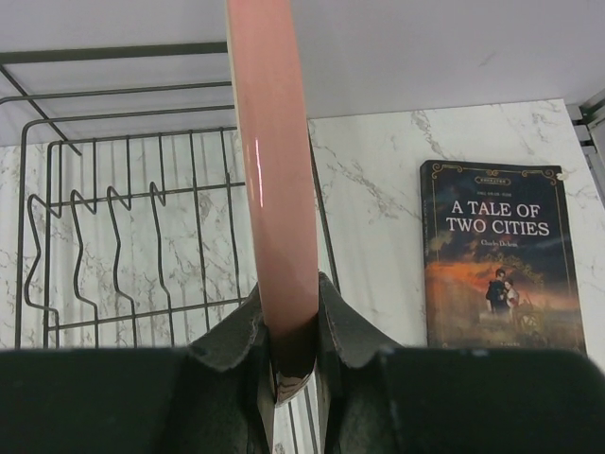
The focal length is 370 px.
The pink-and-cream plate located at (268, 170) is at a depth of 8.1 centimetres.
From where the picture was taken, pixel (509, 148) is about 43.0 centimetres away.
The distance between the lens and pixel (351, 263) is 37.1 centimetres.
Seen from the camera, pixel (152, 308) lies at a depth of 33.9 centimetres.
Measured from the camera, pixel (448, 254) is 36.5 centimetres away.
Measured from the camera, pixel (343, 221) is 38.2 centimetres away.
